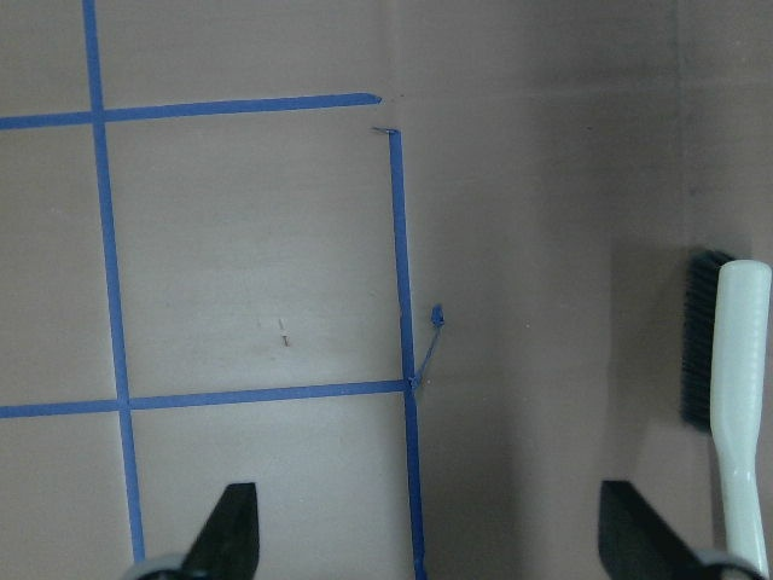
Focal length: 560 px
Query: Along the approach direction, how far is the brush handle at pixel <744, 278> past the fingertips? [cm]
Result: 26
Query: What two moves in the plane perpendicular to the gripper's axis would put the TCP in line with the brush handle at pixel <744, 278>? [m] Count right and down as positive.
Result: [0.25, -0.04]
